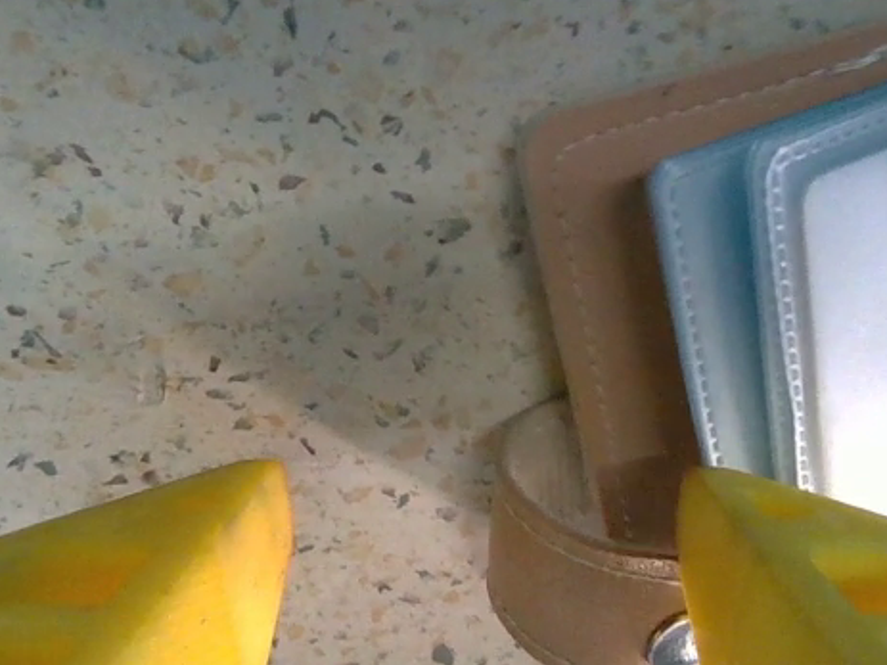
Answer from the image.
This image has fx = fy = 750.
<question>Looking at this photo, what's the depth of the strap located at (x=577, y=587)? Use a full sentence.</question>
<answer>Looking through the camera, the strap located at (x=577, y=587) is about 89 millimeters away.</answer>
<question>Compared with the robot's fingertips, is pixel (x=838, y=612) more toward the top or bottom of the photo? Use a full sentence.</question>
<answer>Pixel (x=838, y=612) is nearer the bottom of the photo than the robot's fingertips.</answer>
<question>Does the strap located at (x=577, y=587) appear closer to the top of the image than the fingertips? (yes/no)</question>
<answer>No.</answer>
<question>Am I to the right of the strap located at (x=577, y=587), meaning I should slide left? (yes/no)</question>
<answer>No.</answer>
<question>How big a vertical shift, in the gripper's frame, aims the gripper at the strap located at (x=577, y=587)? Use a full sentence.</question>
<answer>To line the gripper up with the strap located at (x=577, y=587) in its own frame, it must move 6 millimeters down.</answer>
